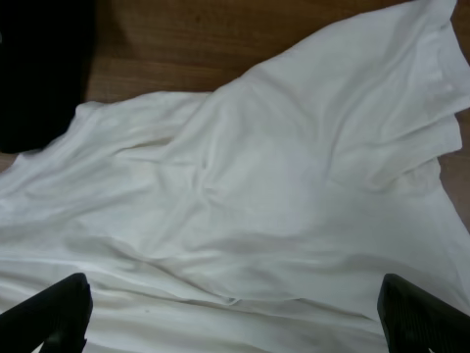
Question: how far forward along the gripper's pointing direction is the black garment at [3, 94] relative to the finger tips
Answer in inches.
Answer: About 5.2 in.

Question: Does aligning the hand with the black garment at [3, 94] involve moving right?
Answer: No.

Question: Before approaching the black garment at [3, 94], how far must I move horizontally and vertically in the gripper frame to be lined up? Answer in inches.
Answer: Left by 5.8 in, up by 1.2 in.

